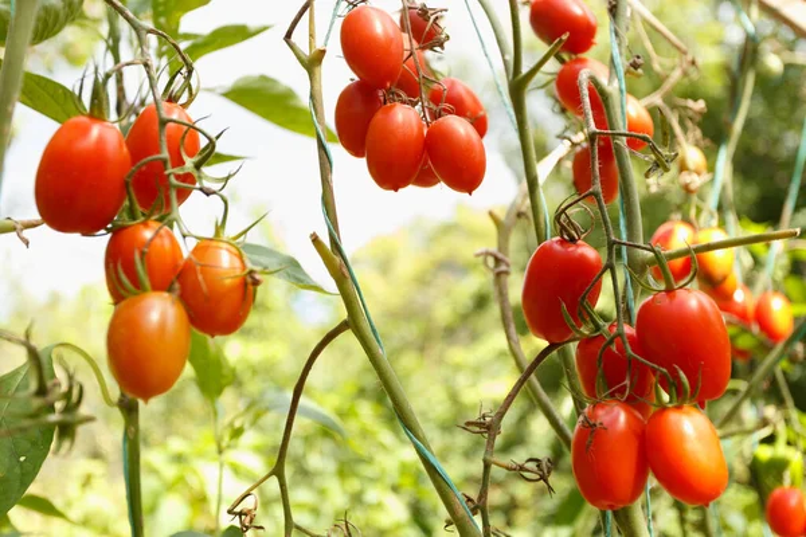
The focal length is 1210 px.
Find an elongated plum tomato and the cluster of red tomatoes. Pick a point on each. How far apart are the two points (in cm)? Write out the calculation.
Elongated plum tomato: at (82, 176), depth ≈ 50.3 cm
Cluster of red tomatoes: at (143, 245), depth ≈ 49.9 cm
Offset across the image ≈ 3.9 cm
Depth offset = 50.3 - 49.9 = 0.4 cm
Distance = √(offset across the image² + depth offset²) = √(3.9² + 0.4²) = 3.9 cm
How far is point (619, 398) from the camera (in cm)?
58.8
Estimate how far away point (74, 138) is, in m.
0.508
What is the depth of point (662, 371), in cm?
55.6
